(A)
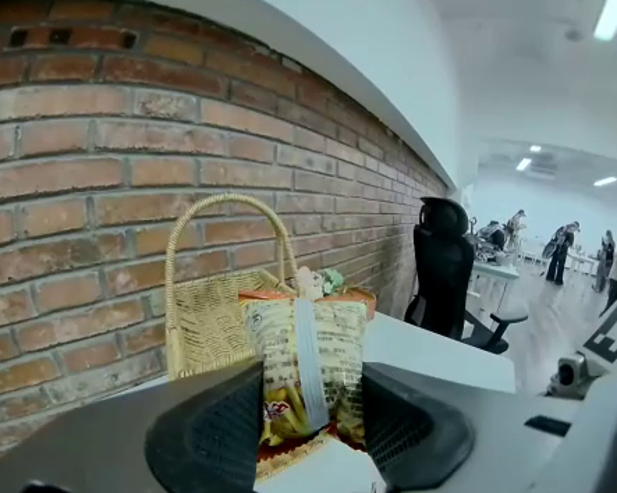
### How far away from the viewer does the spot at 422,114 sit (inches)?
32.9 in.

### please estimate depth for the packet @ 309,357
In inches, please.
3.2 in or so.

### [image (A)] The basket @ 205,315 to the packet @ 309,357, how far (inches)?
9.2 in

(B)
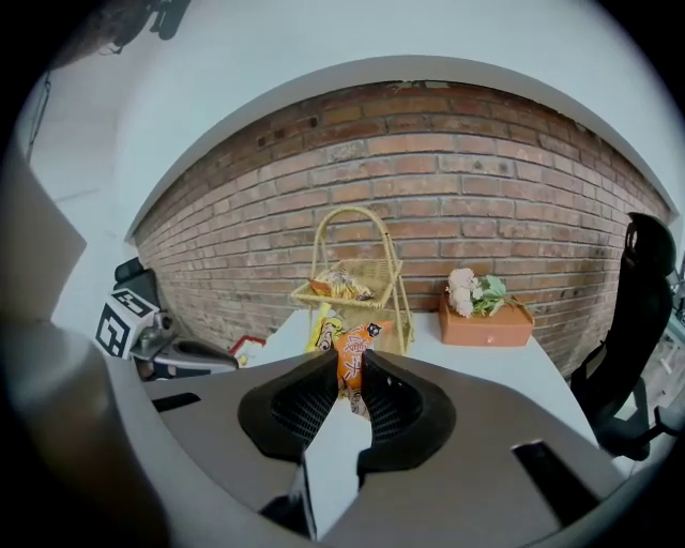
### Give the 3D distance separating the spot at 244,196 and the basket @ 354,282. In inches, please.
About 21.9 in apart.

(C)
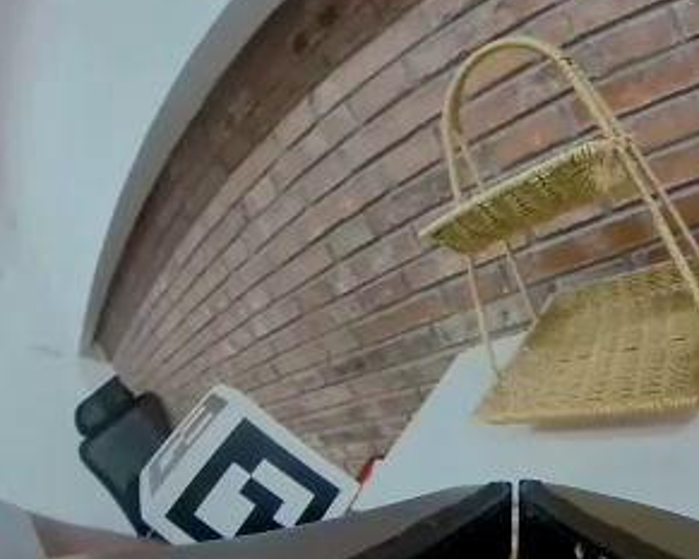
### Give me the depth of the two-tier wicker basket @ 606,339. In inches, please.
The depth is 12.8 in.

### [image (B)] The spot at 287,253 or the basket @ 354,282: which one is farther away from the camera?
It would be the spot at 287,253.

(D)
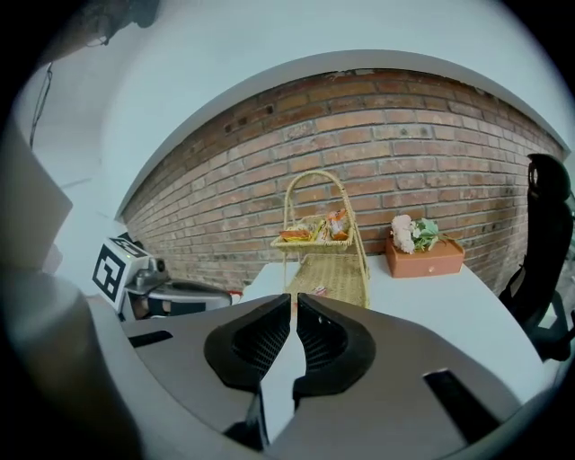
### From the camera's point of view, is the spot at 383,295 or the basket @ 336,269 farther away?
I think the basket @ 336,269.

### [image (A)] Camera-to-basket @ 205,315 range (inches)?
Estimated at 10.2 in.

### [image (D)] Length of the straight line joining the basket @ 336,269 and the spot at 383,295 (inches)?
I get 6.8 in.

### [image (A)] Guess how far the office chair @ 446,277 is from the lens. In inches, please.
The depth is 34.4 in.

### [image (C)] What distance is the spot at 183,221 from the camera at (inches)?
The camera is 42.2 in from the spot at 183,221.

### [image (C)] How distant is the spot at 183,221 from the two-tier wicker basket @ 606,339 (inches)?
I get 42.3 in.

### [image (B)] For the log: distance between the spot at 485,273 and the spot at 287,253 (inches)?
My estimate is 26.0 in.

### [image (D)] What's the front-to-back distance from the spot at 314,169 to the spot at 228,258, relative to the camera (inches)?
Around 10.3 in, I think.

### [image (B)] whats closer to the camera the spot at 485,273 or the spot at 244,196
The spot at 485,273 is nearer the lens.

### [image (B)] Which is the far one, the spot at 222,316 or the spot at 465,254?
The spot at 222,316 sits farther back.

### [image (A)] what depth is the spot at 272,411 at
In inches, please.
It's roughly 3.0 in from the lens.

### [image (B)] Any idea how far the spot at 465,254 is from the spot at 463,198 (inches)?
My estimate is 6.3 in.

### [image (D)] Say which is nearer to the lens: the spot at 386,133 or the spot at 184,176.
the spot at 386,133

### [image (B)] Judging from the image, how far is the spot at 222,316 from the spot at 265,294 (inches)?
Close to 19.1 in.

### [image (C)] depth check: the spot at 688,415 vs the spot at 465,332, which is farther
The spot at 465,332 is deeper.

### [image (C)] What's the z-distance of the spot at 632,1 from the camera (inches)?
I'd estimate 11.8 in.

